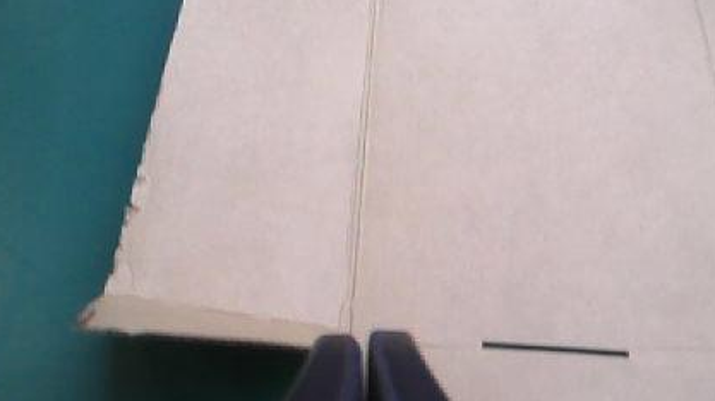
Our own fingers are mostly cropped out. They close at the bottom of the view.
the box at pixel (537,129) lateral position vs fingertips - 0.085 m right
jaw tips to the box at pixel (537,129) forward along the gripper's axis - 0.277 m
